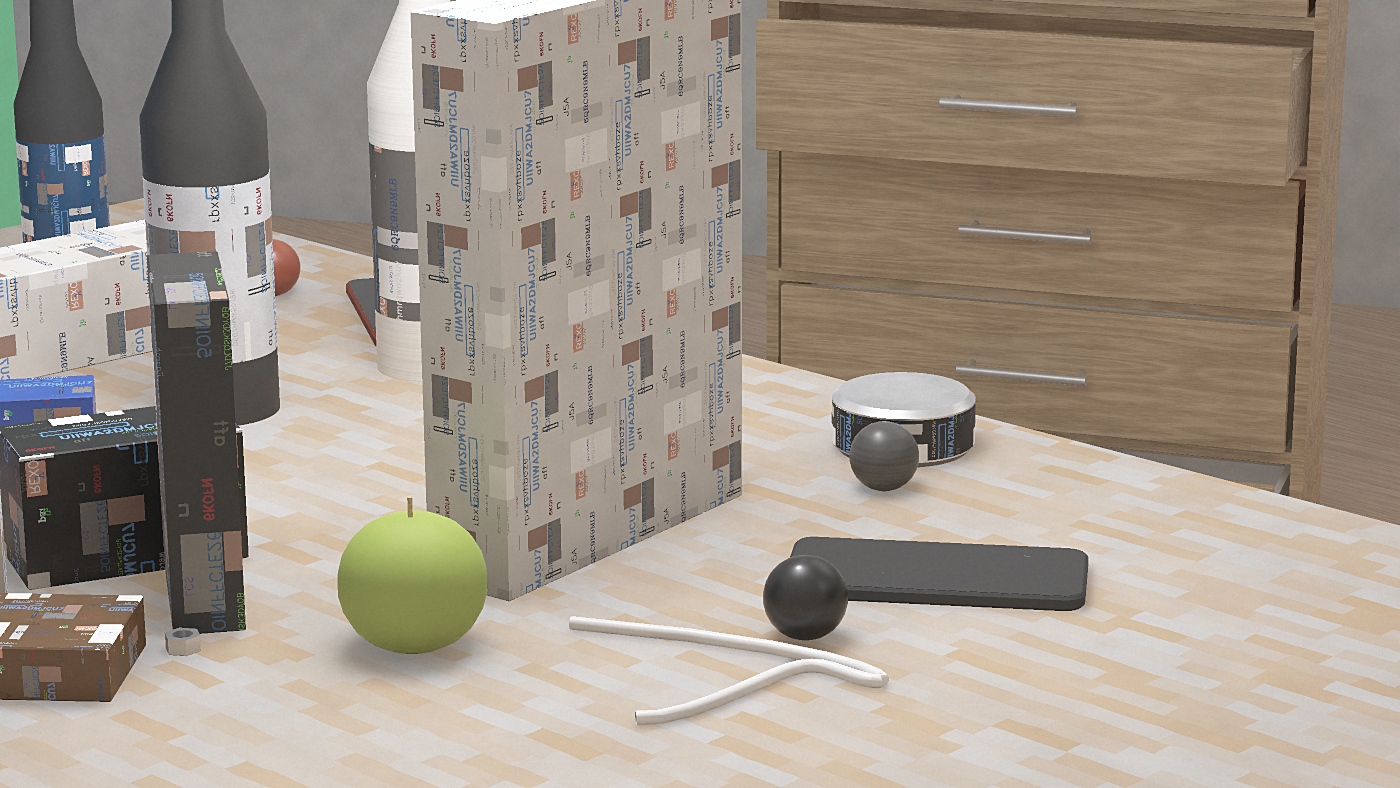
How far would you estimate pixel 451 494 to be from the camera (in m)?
1.636

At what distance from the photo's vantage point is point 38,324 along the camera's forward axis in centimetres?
200.8

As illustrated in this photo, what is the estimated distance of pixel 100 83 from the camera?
16.930ft

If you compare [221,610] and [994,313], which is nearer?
[221,610]

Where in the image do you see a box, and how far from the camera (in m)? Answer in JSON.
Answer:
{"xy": [87, 497], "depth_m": 1.649}

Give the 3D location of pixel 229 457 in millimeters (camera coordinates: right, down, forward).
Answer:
(-234, 32, 1565)

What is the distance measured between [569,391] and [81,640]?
0.951 feet

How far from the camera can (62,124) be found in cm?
214.0

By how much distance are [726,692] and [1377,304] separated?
323.3cm

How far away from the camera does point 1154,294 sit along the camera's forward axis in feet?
11.066

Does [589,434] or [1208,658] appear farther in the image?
[589,434]

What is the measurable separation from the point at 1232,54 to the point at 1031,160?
0.239 meters

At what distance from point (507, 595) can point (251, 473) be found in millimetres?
265

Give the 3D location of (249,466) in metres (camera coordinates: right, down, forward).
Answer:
(-0.264, 0.042, 1.844)

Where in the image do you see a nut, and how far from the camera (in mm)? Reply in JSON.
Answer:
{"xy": [182, 641], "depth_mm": 1559}

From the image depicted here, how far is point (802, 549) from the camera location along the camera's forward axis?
5.512 feet

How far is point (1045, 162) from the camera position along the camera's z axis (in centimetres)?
327.6

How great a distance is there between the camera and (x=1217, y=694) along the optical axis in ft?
4.949

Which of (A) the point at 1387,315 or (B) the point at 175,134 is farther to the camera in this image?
(A) the point at 1387,315
